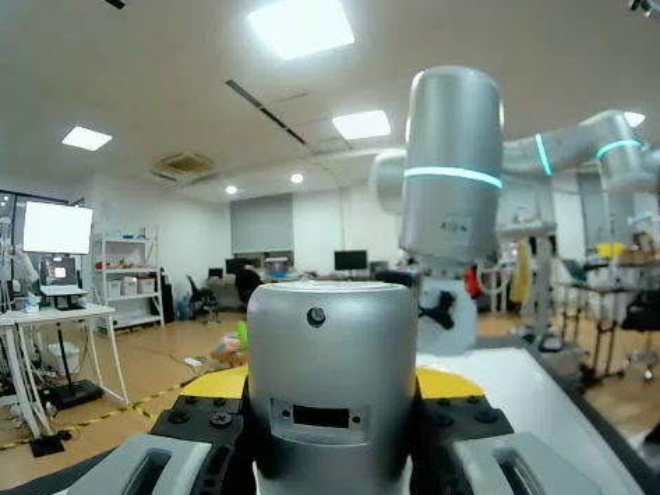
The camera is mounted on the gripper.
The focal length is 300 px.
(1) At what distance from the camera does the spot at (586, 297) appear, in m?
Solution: Close to 2.700 meters.
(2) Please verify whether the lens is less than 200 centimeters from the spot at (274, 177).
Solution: Nope
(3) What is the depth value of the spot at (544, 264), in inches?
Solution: Looks like 72.6 inches.
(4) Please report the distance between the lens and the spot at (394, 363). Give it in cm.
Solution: Roughly 7.2 centimeters.
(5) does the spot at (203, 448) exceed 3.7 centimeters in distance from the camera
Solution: Yep
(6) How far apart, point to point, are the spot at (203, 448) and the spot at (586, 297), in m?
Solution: roughly 4.294 meters
